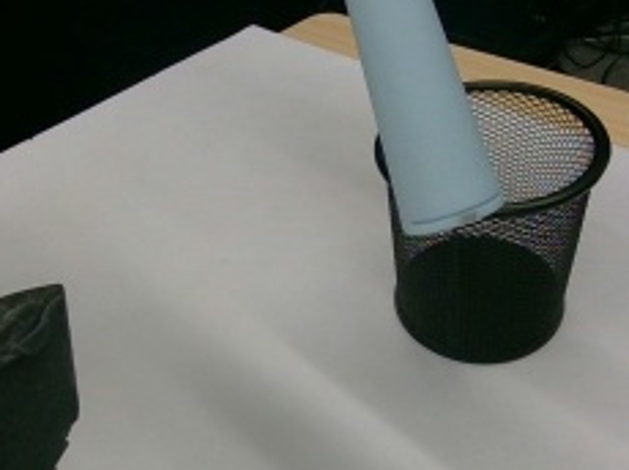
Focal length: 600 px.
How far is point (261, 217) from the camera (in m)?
0.38
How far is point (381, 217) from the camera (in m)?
0.36
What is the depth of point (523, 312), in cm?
25.8
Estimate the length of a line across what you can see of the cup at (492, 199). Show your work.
Real size ≈ 12.7 cm
Edges: (492, 83), (492, 362)
Size in pixels = 362 - 83 = 279 px
